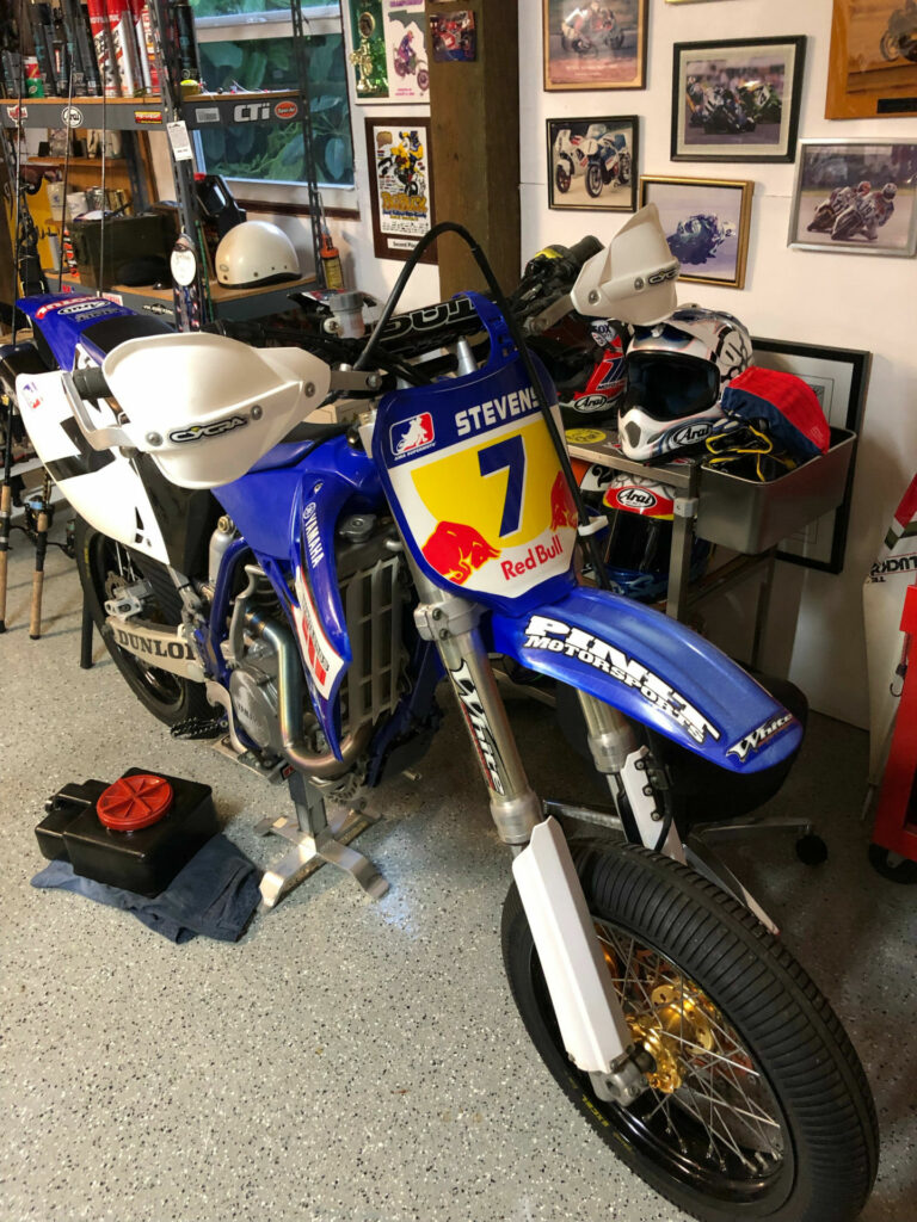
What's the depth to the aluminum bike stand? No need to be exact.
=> Roughly 266 cm
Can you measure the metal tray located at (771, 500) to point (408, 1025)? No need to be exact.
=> Roughly 113 cm
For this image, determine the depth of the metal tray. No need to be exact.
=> Roughly 242 cm
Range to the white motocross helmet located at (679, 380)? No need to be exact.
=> Roughly 260 cm
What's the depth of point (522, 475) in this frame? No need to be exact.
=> Roughly 197 cm
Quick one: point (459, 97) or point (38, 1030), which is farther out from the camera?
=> Point (459, 97)
